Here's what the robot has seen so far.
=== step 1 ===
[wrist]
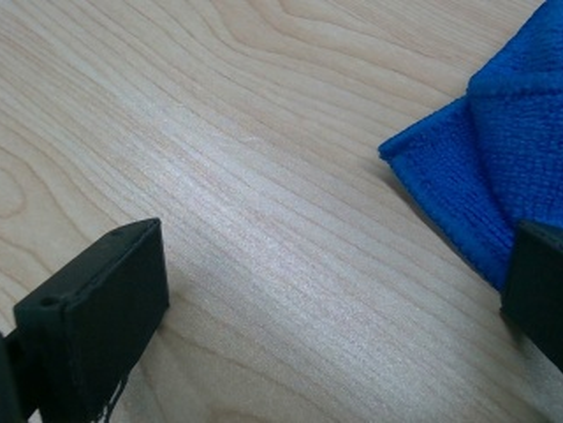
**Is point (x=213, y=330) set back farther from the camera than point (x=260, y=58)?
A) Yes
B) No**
B

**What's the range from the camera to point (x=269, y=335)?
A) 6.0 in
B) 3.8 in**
B

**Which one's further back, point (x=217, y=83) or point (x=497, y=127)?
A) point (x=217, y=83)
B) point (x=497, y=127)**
A

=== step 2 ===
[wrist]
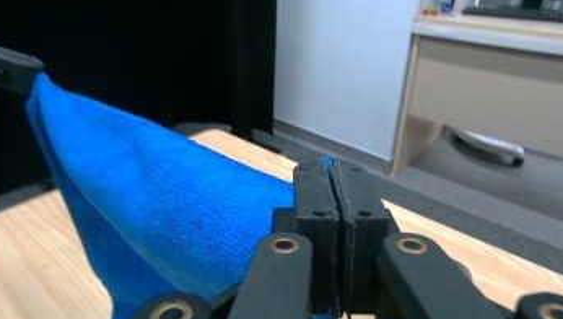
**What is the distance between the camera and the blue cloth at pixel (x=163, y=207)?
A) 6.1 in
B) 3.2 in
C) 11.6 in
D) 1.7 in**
A

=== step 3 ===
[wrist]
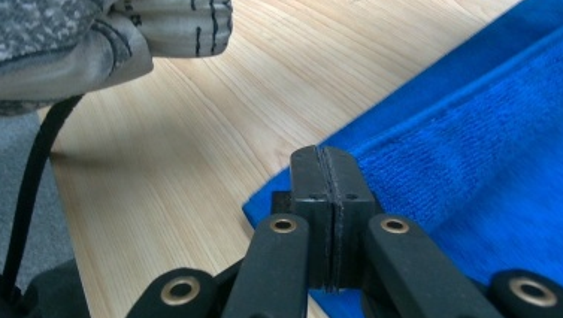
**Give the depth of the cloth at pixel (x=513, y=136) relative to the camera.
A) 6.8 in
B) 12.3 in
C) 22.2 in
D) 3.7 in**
A

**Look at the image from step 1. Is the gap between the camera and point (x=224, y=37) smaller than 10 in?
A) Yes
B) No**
A

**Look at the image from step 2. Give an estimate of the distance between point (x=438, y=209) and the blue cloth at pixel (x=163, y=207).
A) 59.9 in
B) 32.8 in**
A

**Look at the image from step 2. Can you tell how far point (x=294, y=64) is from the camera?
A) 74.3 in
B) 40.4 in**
A

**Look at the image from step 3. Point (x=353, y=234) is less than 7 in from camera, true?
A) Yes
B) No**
A

